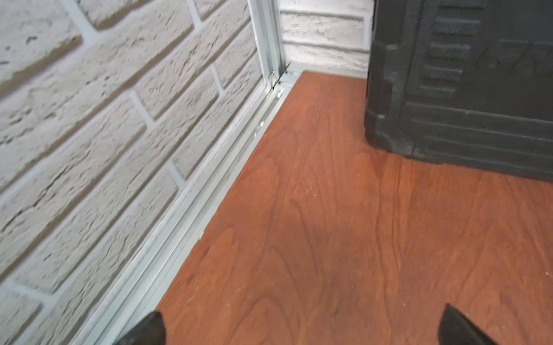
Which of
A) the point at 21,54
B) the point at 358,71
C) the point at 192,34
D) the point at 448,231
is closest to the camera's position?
the point at 21,54

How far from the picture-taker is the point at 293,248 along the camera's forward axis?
272 millimetres

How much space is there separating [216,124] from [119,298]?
0.21 meters

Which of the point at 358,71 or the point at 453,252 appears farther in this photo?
the point at 358,71

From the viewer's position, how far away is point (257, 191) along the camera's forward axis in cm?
32.0

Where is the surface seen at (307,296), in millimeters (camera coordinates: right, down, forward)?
(28, 99, 244)

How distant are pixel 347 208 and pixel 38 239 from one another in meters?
0.26

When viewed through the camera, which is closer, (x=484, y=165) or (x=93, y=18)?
(x=93, y=18)

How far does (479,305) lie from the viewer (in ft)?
0.69

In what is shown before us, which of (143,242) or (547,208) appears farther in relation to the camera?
(143,242)

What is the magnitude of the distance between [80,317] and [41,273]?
65 mm

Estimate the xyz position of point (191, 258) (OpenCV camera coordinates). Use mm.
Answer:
(-81, 78, 288)

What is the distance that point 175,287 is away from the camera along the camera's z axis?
0.898ft

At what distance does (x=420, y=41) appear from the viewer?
194 millimetres

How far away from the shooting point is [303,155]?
0.34 m

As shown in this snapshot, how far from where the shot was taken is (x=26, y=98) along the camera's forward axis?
0.21 meters

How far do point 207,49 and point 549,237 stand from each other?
39.9 cm

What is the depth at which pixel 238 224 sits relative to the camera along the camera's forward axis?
29.9 centimetres

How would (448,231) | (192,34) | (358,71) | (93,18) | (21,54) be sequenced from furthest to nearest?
(358,71) → (192,34) → (448,231) → (93,18) → (21,54)

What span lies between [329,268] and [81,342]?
242mm

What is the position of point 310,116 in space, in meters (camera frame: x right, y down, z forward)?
(0.047, -0.072, 0.376)

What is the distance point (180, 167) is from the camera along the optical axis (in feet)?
1.16

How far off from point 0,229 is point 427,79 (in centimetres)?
33.3
